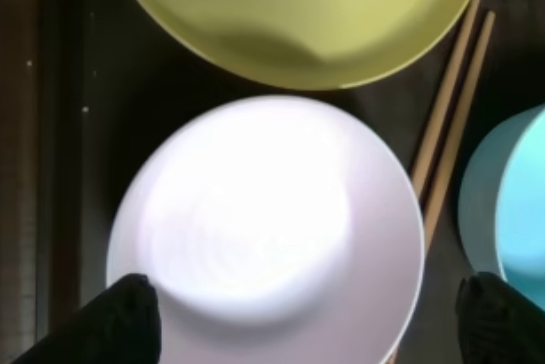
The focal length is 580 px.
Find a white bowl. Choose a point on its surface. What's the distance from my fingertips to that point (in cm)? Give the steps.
Where the fingertips would meet: at (298, 304), depth ≈ 9.5 cm
White bowl: at (267, 231), depth ≈ 25.1 cm
Ahead = object depth - fingertip depth = 25.1 - 9.5 = 15.6 cm
Right of the fingertips ≈ -1.5 cm
Down from the fingertips ≈ 2.3 cm
Straight-line distance = sqrt(ahead^2 + right^2 + down^2) = sqrt(15.6^2 + (-1.5)^2 + 2.3^2) = 15.8 cm
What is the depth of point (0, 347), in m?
0.218
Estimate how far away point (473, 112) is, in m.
0.293
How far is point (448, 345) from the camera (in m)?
0.284
